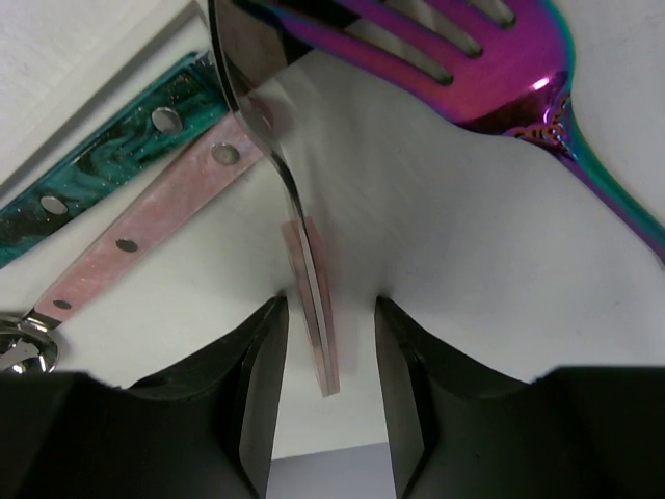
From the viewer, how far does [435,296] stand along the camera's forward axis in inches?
5.68

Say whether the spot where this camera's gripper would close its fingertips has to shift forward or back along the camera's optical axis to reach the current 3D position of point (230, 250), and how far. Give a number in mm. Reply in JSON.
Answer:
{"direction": "back", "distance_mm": 19}

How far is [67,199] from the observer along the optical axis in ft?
0.35

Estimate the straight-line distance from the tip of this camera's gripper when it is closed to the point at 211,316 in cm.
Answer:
5.0

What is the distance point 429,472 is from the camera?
66mm

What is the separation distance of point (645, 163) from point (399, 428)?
8.5 centimetres

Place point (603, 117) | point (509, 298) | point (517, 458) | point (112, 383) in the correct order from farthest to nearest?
point (112, 383) > point (509, 298) > point (603, 117) > point (517, 458)

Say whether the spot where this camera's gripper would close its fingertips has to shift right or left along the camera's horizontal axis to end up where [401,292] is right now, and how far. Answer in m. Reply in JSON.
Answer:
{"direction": "right", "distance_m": 0.025}

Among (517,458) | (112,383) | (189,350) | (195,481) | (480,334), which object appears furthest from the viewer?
(112,383)

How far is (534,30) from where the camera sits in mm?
72

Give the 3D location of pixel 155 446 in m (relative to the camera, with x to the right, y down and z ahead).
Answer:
(-0.021, 0.024, 0.050)

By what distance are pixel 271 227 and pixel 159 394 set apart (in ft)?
0.22

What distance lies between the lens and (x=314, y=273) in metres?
0.13

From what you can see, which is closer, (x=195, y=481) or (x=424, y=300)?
(x=195, y=481)

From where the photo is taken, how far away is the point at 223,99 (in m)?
0.08

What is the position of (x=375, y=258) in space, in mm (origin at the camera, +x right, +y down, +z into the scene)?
(15, 3, 129)

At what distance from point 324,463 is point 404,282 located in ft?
0.94

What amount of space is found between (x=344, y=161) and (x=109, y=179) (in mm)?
58

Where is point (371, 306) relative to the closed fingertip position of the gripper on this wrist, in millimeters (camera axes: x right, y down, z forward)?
(16, 1, 2)

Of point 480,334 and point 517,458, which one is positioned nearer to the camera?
point 517,458

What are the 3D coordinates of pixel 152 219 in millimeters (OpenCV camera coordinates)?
(-47, -7, 108)

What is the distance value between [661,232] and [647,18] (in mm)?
64

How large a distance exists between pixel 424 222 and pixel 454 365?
4.6 cm

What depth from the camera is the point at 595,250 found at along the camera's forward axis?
0.395ft

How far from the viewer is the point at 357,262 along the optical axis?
5.17 inches

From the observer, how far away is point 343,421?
26.0cm

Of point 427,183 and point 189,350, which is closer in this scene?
point 427,183
